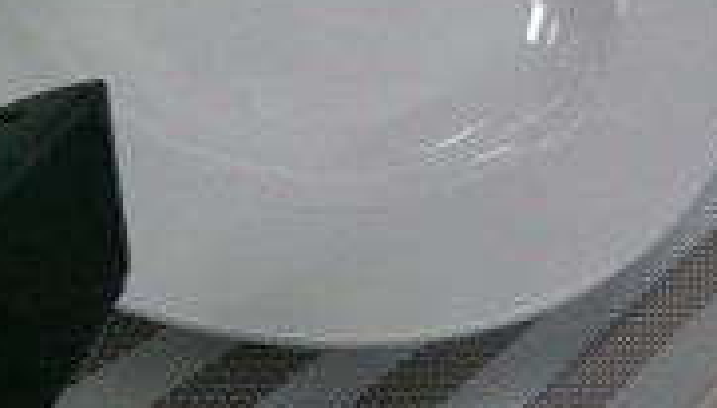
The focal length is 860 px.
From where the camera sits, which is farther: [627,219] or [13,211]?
[627,219]

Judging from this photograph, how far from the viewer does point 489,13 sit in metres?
0.23

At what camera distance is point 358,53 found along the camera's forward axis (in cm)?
21.2

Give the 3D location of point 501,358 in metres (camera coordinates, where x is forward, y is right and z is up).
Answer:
(0.185, 0.030, -0.032)

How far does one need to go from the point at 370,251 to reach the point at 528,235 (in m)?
0.03

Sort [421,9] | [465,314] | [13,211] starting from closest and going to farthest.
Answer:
[13,211], [465,314], [421,9]

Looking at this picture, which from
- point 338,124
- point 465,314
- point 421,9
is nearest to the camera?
point 465,314

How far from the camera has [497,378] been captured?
0.598 feet

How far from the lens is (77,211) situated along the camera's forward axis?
8.1 cm

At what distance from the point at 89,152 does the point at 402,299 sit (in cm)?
7.9

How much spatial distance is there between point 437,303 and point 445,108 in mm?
68

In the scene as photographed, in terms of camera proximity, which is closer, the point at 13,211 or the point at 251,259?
the point at 13,211

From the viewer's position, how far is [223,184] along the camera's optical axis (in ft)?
0.55

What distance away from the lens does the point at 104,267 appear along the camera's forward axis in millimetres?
86

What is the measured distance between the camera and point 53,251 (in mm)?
78

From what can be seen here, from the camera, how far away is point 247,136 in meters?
0.19

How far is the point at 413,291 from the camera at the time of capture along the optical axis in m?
0.15

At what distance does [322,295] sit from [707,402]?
83 mm

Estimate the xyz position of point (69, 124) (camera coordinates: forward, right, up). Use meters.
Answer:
(0.079, -0.026, 0.007)

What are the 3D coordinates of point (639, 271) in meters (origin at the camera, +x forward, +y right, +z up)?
(0.202, 0.067, -0.016)

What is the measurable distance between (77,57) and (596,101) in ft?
0.37

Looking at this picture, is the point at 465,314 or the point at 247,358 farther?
the point at 247,358

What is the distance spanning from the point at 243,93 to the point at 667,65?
0.10 metres
